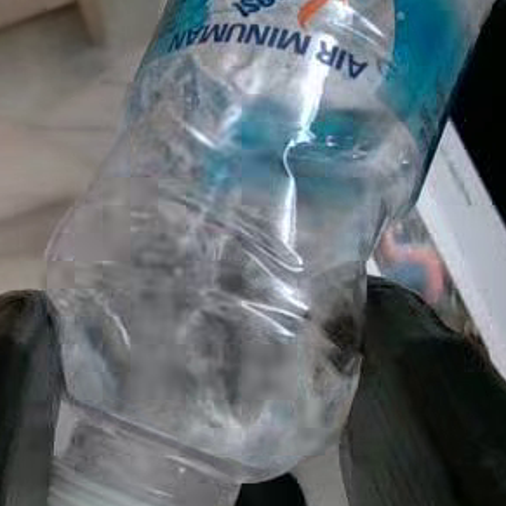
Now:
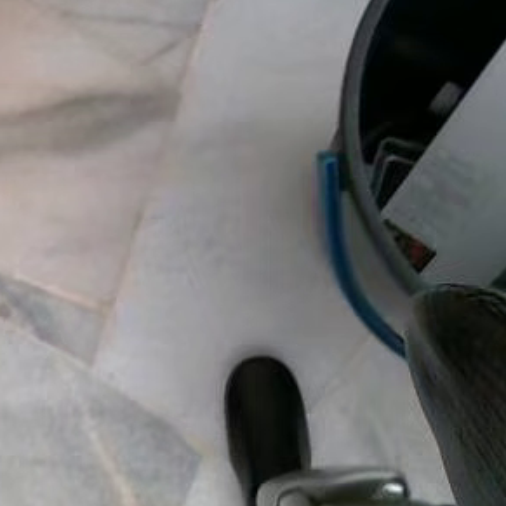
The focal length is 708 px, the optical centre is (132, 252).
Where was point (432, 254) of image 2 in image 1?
hidden
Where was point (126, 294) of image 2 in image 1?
hidden
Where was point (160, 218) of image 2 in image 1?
hidden
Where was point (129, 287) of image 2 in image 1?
hidden
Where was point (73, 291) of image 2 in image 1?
hidden
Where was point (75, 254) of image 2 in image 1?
hidden
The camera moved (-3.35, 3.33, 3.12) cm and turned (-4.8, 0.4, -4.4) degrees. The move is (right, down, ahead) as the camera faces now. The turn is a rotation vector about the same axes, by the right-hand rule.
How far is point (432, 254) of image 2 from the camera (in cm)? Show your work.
Match in image 1: hidden, so can't triangulate
Depth ≈ 56.9 cm
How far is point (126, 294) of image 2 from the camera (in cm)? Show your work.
Match in image 1: hidden, so can't triangulate
Depth ≈ 66.2 cm
